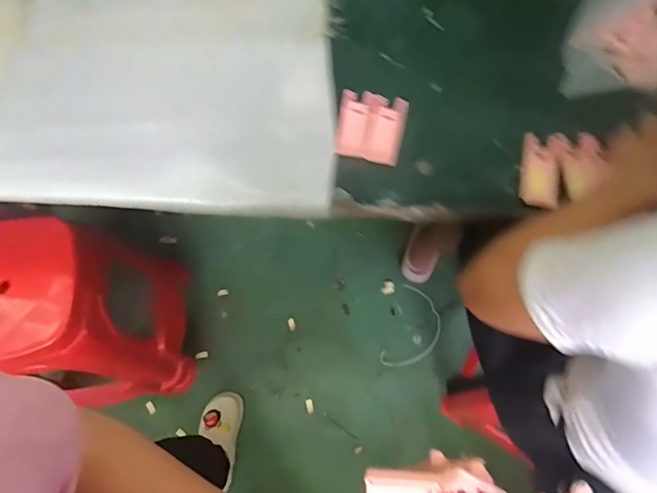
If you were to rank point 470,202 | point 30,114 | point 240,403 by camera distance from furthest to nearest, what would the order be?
point 240,403
point 30,114
point 470,202

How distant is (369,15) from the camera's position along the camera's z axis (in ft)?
2.281

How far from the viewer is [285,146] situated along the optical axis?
64.9 cm

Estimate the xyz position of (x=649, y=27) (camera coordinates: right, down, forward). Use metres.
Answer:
(0.457, -0.312, 0.645)

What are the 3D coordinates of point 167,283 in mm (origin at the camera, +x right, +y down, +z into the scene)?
(-403, 93, 1136)

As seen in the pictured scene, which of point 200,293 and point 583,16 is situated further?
point 200,293

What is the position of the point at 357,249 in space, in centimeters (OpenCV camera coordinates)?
(8.6, 0.8, 133.0)

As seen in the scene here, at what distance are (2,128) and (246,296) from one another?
763 millimetres

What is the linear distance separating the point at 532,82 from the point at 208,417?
3.393ft

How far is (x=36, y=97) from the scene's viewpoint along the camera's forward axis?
66.1cm

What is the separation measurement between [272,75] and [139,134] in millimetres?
219

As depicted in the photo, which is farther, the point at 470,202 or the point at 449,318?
the point at 449,318

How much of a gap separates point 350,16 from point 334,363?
87.7 centimetres

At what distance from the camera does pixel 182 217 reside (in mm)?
1376

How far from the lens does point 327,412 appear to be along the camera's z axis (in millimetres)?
1206

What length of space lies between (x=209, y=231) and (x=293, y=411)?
0.549 m

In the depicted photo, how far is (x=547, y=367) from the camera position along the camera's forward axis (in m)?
0.578

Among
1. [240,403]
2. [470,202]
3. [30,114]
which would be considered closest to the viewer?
[470,202]

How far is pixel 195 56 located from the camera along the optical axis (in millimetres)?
689

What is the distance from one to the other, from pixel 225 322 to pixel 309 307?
9.45 inches

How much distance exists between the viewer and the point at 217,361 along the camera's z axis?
1262 mm

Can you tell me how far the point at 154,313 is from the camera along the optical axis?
42.01 inches
